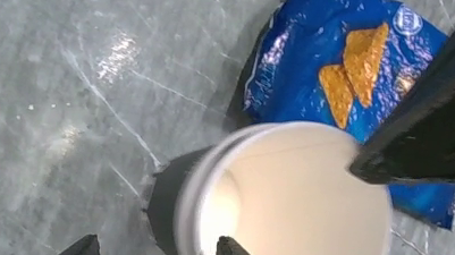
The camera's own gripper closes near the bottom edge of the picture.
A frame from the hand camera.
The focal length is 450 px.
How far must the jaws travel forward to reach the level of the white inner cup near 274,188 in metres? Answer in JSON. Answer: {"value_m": 0.055}
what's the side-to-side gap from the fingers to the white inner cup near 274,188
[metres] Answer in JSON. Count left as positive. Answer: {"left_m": -0.052}
